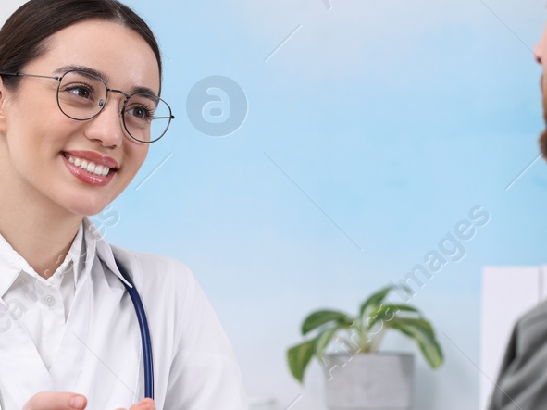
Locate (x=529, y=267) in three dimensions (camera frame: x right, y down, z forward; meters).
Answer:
(0.61, 0.15, 2.62)

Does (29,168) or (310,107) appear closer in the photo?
(29,168)

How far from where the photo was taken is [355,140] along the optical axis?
2866mm

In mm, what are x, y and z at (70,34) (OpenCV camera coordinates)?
(-246, -208, 1438)

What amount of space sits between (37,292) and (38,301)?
0.4 inches

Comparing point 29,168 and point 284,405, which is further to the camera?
point 284,405

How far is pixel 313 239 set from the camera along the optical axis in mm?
2861

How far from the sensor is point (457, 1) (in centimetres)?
285

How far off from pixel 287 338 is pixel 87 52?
1531mm

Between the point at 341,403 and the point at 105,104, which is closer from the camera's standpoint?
the point at 105,104

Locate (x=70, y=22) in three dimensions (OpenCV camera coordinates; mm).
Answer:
(-247, -223, 1446)

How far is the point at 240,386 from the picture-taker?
152 cm

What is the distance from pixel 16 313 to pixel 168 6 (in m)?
1.73

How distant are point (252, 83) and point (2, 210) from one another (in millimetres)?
1537

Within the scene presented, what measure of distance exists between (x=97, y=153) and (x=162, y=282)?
202 mm

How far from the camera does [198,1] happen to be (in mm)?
2992

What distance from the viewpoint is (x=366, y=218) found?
2.84 metres

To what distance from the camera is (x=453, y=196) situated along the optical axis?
2793 millimetres

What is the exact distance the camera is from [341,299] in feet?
9.31

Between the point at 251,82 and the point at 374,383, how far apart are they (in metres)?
0.87

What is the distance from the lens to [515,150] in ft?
9.10
